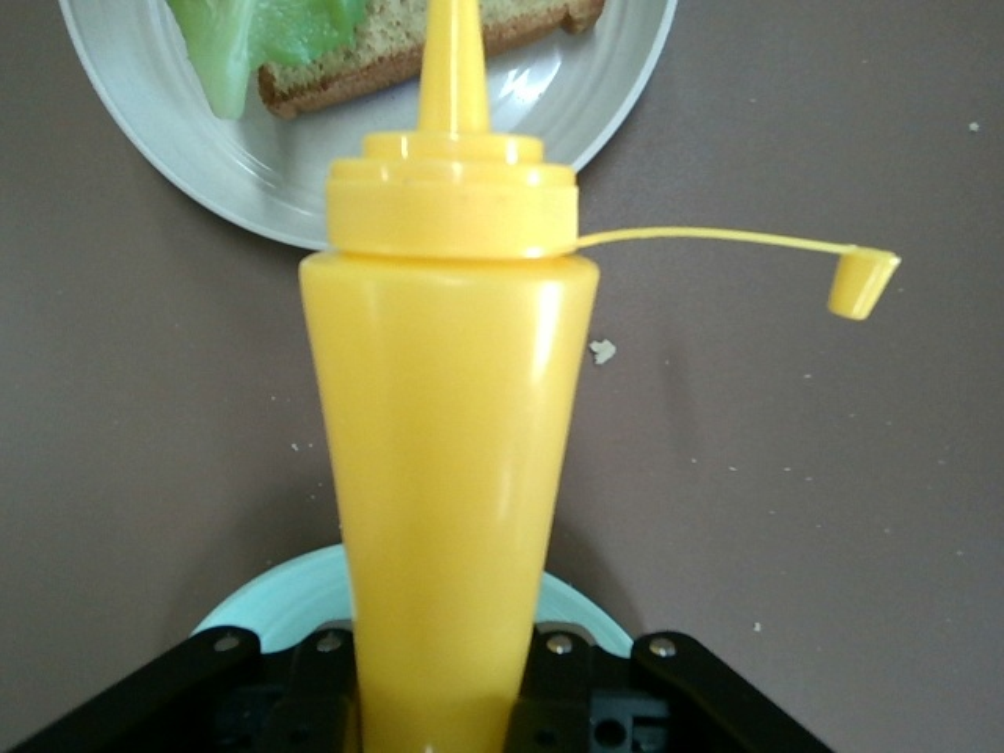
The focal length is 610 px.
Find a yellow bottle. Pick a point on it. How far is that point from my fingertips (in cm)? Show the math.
Where the fingertips would meet: pixel (465, 599), depth ≈ 16.4 cm
Yellow bottle: pixel (447, 306), depth ≈ 7.2 cm
Forward = object depth - fingertip depth = 7.2 - 16.4 = -9.2 cm
Right of the fingertips ≈ 0.4 cm
Down from the fingertips ≈ -6.8 cm
Distance = √(forward² + right² + down²) = √((-9.2)² + 0.4² + (-6.8)²) = 11.4 cm
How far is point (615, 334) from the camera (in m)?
0.224
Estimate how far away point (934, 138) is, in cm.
21.5
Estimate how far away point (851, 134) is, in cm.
21.6
